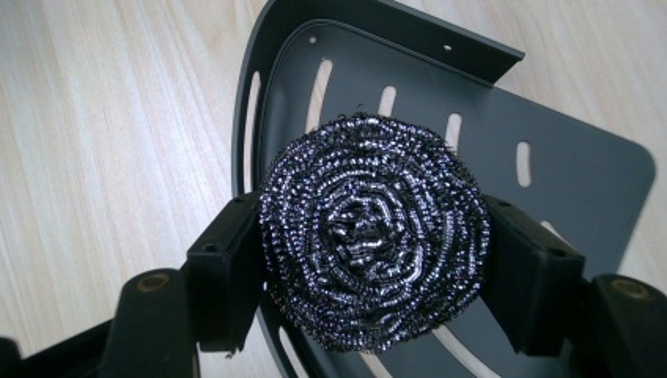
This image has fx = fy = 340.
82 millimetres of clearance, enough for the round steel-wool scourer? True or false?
true
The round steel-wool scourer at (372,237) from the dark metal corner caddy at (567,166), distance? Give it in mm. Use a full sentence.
The straight-line distance between the round steel-wool scourer and the dark metal corner caddy is 177 millimetres.
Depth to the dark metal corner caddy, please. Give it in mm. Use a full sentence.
Measured from the camera, the dark metal corner caddy is 190 millimetres away.
